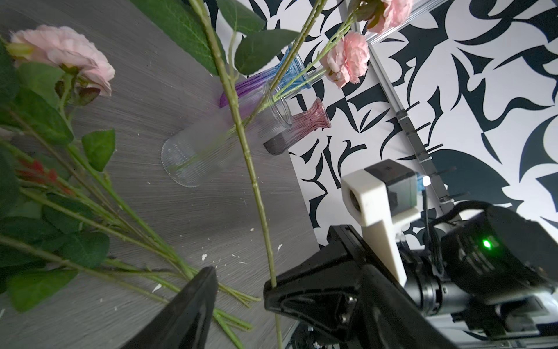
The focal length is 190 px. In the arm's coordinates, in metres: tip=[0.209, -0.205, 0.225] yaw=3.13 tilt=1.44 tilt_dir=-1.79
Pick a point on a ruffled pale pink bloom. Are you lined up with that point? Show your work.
Ruffled pale pink bloom: pixel (343, 62)
Spot straight below the gripper: (71, 341)
Gap right in the picture ≈ 0.031 m
Gap up in the picture ≈ 0.274 m
Picture right, in the arm's axes = (cos(yaw), sin(yaw)) = (cos(3.13), sin(3.13)) = (-1.000, 0.012)
Picture up, in the arm's axes = (-sin(yaw), cos(yaw)) = (-0.012, -1.000)
Move = gap right × picture right + gap up × picture up = 0.031 × (-1.000, 0.012) + 0.274 × (-0.012, -1.000) = (-0.034, -0.274) m
New position = tip + move = (0.209, -0.205) + (-0.034, -0.274) = (0.175, -0.479) m
Length of the move = √((-0.034)² + (-0.274)²) = 0.276 m
Lined up (within 0.02 m)? 0.276 ≥ 0.02, so no
